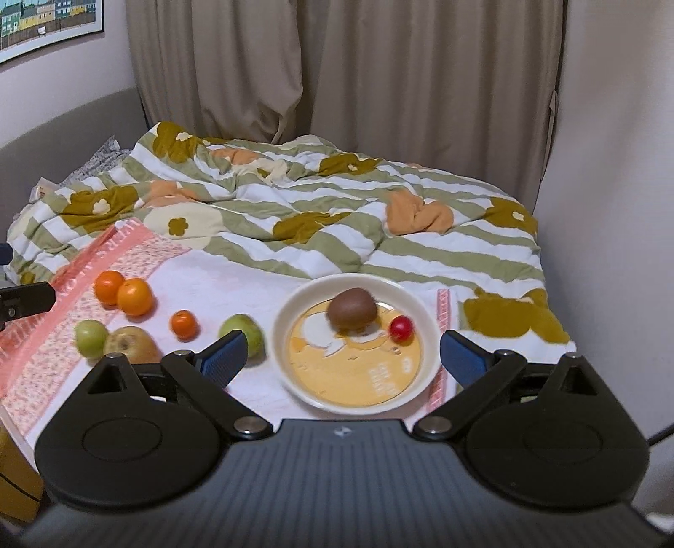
Measured in real life, the narrower of the brown kiwi and the small red cherry tomato at (x=400, y=328) is the small red cherry tomato.
In the frame, the small red cherry tomato at (x=400, y=328) relative to the yellowish-brown fruit at (x=128, y=344) is on the right.
For the bowl at (x=291, y=312) to get to the yellowish-brown fruit at (x=128, y=344), it must be dragged across the image to the left.
